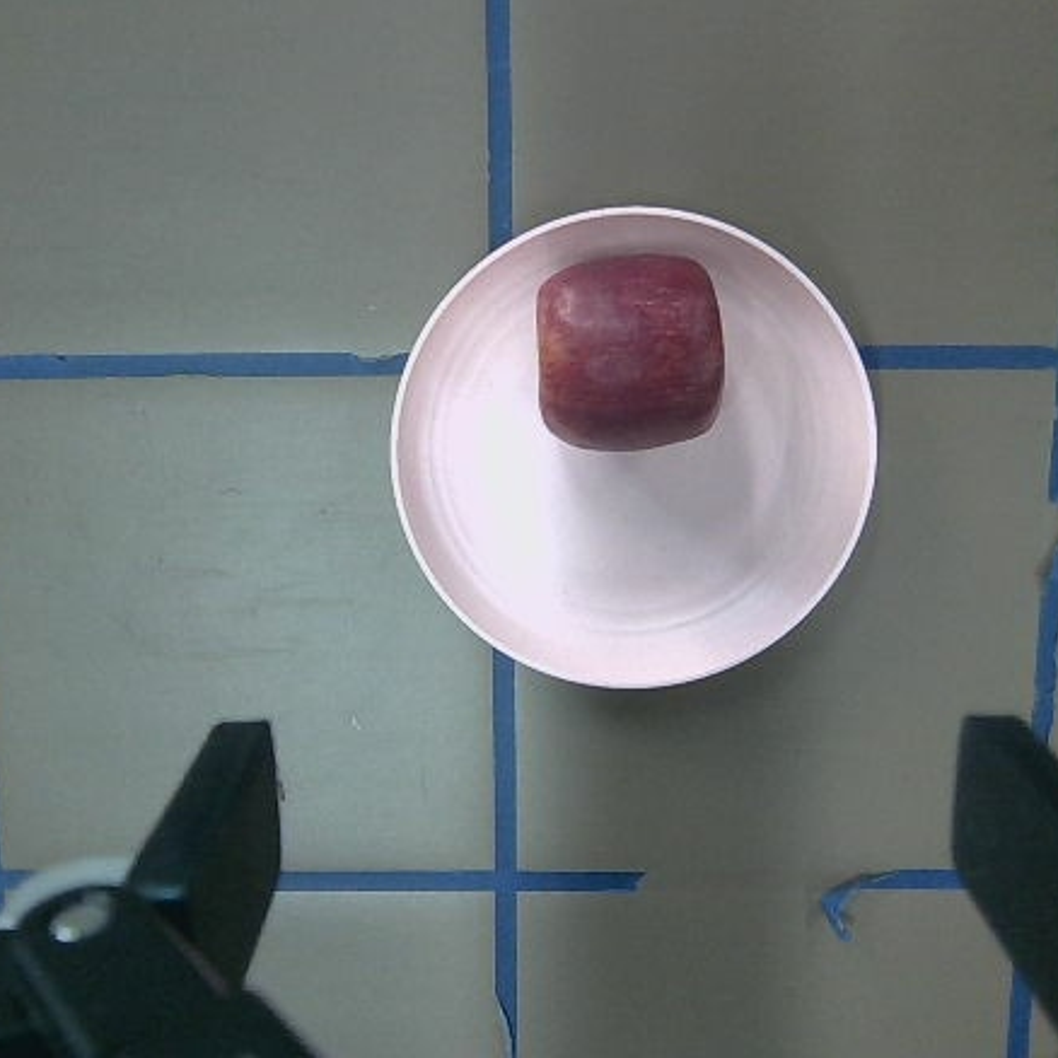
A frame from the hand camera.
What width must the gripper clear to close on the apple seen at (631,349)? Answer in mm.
65

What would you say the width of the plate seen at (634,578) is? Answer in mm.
196

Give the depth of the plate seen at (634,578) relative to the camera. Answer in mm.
487

